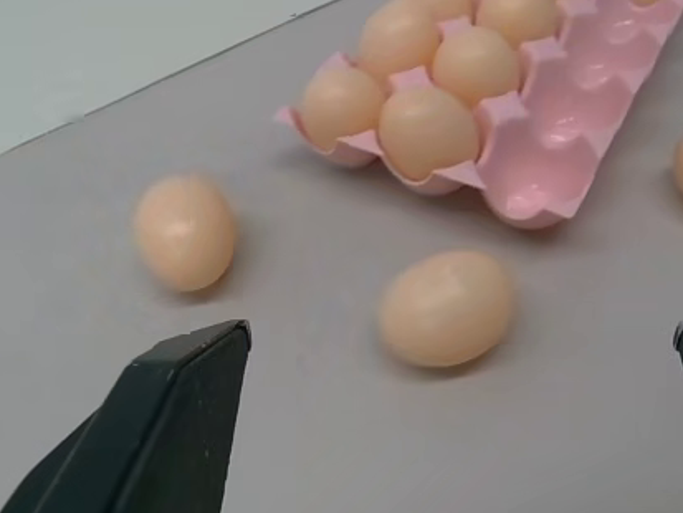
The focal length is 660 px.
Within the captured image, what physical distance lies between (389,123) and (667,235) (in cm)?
11.9

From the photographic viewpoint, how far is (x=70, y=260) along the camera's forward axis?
271 millimetres

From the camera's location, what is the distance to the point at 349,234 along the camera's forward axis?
0.871 ft

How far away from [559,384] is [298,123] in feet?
0.502

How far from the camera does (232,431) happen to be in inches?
3.71

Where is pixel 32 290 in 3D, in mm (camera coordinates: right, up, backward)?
(-118, -14, -261)

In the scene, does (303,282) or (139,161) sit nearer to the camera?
(303,282)

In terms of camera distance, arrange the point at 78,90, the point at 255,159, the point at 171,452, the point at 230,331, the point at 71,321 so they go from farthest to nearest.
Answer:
the point at 78,90
the point at 255,159
the point at 71,321
the point at 230,331
the point at 171,452

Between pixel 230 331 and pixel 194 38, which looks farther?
pixel 194 38

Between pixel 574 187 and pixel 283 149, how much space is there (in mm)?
132

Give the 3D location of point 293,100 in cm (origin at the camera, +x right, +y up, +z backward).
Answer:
(-2.3, 7.8, -33.8)

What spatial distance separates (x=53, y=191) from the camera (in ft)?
0.996

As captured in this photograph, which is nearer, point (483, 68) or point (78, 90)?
point (483, 68)

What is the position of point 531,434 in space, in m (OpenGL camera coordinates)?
(0.059, -0.056, -0.196)

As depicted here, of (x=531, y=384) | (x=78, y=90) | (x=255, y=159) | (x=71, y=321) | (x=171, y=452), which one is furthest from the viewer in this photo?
(x=78, y=90)

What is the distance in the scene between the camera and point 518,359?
0.708ft

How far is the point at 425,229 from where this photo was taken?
0.264 m

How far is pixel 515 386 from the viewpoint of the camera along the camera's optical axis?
0.687 ft

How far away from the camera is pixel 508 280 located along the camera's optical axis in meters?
0.220

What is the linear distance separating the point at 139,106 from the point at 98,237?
0.311ft

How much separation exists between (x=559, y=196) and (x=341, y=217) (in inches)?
3.47

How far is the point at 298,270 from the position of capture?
0.833ft

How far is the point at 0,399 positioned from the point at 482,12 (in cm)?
25.6
